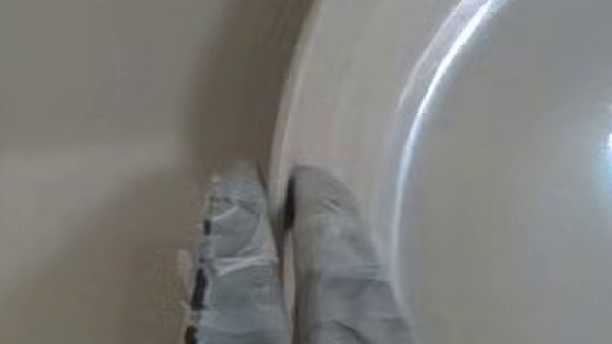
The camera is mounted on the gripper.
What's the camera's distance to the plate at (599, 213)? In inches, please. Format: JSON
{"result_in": 7.4}

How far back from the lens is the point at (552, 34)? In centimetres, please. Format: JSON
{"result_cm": 17.9}

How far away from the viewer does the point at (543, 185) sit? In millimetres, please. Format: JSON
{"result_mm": 187}

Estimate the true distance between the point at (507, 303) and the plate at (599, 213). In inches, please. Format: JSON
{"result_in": 1.3}

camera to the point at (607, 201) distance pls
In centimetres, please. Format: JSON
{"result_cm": 18.7}

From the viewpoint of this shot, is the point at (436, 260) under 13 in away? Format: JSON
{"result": true}

